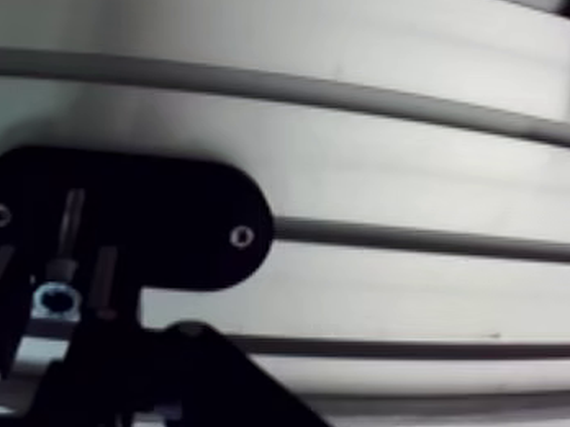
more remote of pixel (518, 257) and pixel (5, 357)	Pixel (518, 257)
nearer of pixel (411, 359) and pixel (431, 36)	Pixel (431, 36)
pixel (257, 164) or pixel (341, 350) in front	Pixel (257, 164)
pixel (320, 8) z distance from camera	20.0 centimetres
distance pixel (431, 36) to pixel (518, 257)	10.3 centimetres
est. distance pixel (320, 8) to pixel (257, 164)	5.7 centimetres
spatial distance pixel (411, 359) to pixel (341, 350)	3.3 centimetres
